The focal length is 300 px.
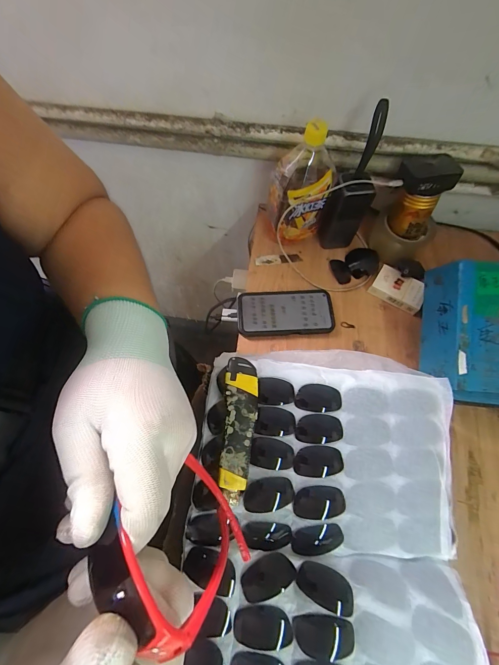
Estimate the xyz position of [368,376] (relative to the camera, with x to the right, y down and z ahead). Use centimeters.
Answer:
(14.7, 5.6, 38.4)

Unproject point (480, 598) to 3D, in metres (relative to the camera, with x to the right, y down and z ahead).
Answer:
(0.298, 0.345, 0.391)

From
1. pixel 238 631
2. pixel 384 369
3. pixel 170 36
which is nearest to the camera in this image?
pixel 238 631

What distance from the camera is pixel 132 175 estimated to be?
652 mm

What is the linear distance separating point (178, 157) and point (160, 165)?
0.058m

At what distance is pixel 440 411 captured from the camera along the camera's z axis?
367 mm

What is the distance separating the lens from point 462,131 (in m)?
0.564

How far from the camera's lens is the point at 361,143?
0.522 m

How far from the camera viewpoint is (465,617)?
28.3 centimetres

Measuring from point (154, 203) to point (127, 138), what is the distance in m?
0.189

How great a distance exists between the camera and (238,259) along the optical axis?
0.851m

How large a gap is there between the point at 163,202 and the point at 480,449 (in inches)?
30.41

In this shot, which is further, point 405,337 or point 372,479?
point 405,337

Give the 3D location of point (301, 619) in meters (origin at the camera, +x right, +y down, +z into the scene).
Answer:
(0.053, 0.296, 0.300)

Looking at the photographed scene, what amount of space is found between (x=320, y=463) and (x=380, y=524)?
8.4cm

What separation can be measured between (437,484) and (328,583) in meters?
0.160

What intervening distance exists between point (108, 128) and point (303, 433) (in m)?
0.590

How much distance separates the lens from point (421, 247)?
584 mm

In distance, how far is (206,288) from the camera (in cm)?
99.8

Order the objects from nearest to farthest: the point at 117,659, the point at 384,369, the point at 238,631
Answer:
the point at 117,659
the point at 238,631
the point at 384,369

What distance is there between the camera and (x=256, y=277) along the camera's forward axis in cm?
58.4

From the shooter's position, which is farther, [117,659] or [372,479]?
[372,479]
